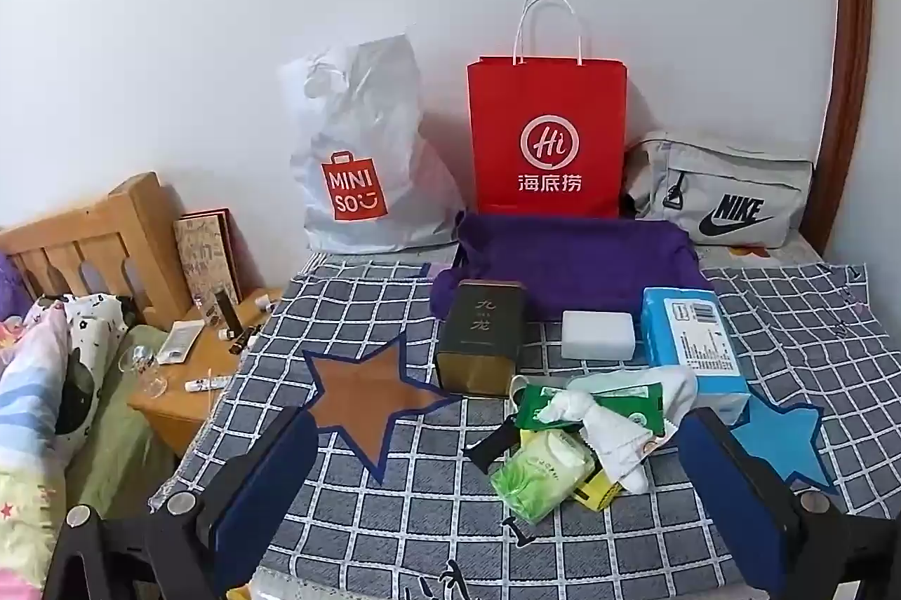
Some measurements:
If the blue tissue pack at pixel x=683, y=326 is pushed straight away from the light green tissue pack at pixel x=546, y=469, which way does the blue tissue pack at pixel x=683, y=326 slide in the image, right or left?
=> right
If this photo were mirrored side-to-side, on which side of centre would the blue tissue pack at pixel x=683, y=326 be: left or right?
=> left
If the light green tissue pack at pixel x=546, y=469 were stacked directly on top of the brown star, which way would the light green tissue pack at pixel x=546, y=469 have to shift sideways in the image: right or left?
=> left
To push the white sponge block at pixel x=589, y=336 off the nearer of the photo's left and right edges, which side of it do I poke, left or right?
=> left
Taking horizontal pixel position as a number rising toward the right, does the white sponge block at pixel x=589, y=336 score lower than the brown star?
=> no
